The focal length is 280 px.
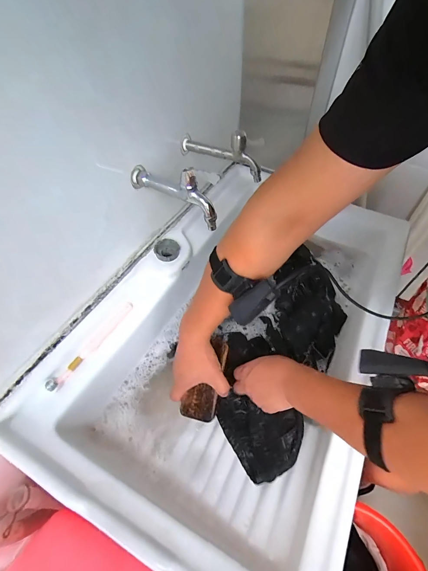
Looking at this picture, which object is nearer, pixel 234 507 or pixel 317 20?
pixel 234 507

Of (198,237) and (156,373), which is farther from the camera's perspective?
(198,237)

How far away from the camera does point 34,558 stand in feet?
1.34

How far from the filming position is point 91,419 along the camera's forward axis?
0.51 m

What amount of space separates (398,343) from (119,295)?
2.065ft

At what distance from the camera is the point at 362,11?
24.73 inches

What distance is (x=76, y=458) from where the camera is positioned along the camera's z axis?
1.338 feet

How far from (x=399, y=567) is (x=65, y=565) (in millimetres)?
831

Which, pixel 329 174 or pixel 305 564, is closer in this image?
pixel 329 174

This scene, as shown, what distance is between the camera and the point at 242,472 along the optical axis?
43.3 cm

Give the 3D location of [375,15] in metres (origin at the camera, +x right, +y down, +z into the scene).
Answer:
(0.369, -0.615, 0.617)

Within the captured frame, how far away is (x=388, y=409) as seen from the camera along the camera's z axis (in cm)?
26.8

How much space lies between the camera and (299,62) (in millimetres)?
997

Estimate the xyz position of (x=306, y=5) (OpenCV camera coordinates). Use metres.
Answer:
(0.293, -0.882, 0.868)

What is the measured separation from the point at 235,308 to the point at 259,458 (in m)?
0.24

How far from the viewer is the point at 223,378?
1.540 feet

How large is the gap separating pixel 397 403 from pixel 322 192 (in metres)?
0.23

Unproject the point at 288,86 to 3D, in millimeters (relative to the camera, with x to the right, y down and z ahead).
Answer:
(272, -723, 1003)

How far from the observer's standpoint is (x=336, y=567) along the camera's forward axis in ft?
1.05

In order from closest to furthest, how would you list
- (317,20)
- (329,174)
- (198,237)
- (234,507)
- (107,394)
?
(329,174)
(234,507)
(107,394)
(198,237)
(317,20)

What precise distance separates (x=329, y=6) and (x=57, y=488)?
4.769ft

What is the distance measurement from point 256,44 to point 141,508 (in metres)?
1.10

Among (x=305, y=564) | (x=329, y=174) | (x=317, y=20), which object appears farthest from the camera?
(x=317, y=20)
